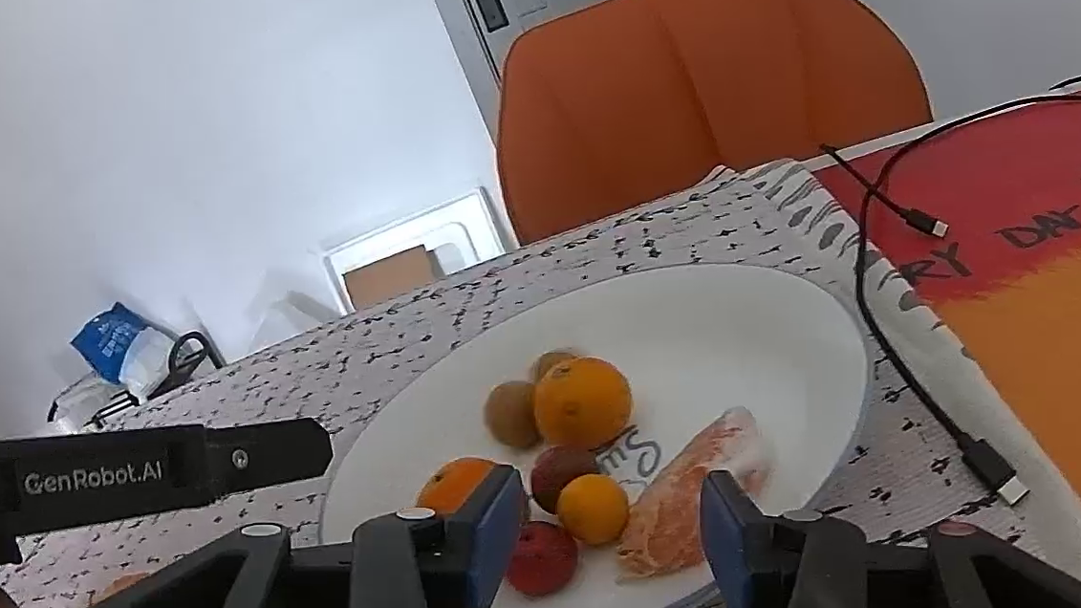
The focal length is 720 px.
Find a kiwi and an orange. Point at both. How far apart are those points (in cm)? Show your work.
Kiwi: at (509, 404), depth ≈ 29.2 cm
Orange: at (584, 404), depth ≈ 26.6 cm
Difference in the image plane ≈ 3.2 cm
Depth difference = 29.2 - 26.6 = 2.6 cm
Straight-line distance = sqrt(difference in the image plane^2 + depth difference^2) = sqrt(3.2^2 + 2.6^2) = 4.1 cm
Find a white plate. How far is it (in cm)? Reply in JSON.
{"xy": [701, 339], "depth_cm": 29.7}
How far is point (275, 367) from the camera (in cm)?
51.4
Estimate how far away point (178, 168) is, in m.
1.643
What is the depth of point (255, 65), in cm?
155.7
